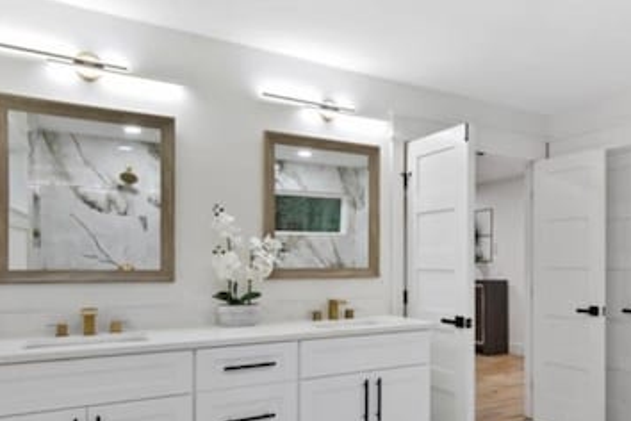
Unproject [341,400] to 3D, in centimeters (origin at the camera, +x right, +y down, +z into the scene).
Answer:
(14, 102, 276)

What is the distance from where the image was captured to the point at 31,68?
9.55 feet

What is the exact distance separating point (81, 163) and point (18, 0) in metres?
0.78

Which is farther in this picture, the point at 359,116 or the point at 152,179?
the point at 359,116

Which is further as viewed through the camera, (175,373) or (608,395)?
(608,395)

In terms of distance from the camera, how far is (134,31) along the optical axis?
3.11 metres

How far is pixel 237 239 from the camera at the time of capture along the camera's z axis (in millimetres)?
3071

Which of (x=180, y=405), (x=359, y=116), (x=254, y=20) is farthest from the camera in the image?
(x=359, y=116)

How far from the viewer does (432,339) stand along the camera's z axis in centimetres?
331

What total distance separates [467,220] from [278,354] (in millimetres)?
1347

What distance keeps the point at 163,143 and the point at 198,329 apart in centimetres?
101

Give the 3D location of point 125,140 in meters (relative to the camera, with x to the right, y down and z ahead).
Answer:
(-0.95, -0.34, 3.03)

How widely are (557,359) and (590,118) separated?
1.93 meters

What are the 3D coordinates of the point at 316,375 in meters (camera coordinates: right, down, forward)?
(0.01, 0.86, 2.71)

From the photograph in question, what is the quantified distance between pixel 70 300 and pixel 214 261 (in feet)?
2.29

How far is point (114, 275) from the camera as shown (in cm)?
290

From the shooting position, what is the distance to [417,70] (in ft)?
11.6

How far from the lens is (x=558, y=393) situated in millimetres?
3816

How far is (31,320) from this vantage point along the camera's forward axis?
9.00 ft

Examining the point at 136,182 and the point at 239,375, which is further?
the point at 136,182

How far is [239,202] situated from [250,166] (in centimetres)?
23

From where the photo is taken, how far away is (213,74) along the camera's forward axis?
3.26 m

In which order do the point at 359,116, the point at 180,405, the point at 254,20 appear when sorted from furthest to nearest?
the point at 359,116, the point at 254,20, the point at 180,405
